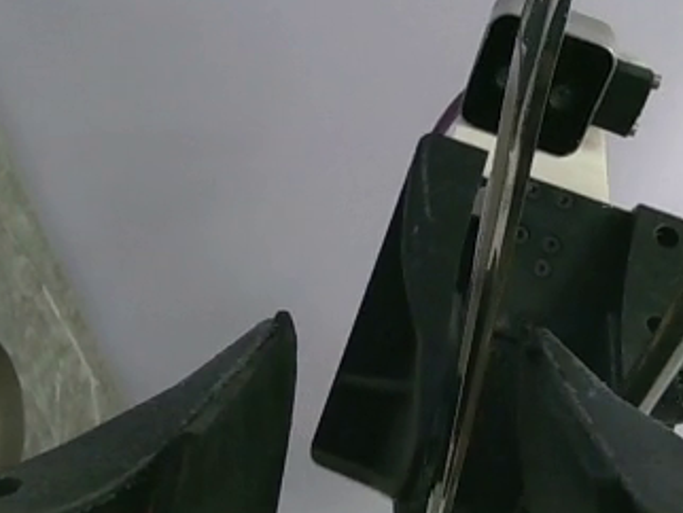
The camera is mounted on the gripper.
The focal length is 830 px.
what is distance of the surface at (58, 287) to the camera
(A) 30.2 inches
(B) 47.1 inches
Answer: (A) 30.2 inches
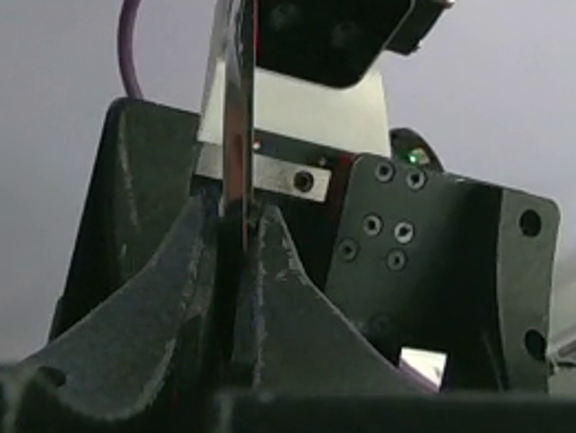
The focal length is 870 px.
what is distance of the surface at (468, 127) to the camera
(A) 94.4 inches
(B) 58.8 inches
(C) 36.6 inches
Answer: (C) 36.6 inches
